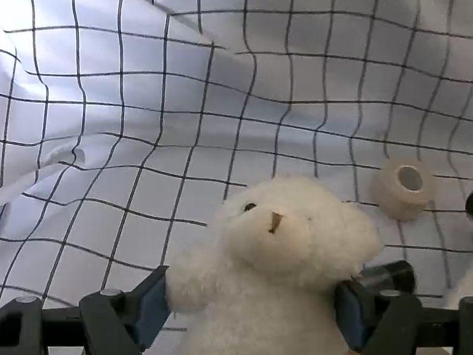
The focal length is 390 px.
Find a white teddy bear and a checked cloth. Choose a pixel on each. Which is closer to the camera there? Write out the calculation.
White teddy bear: at (276, 261), depth ≈ 11.6 cm
Checked cloth: at (93, 52), depth ≈ 26.1 cm
Comparison: 11.6 < 26.1
Closer to the camera: white teddy bear
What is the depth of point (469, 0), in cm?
25.5
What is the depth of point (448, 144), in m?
0.348
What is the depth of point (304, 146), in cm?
33.4
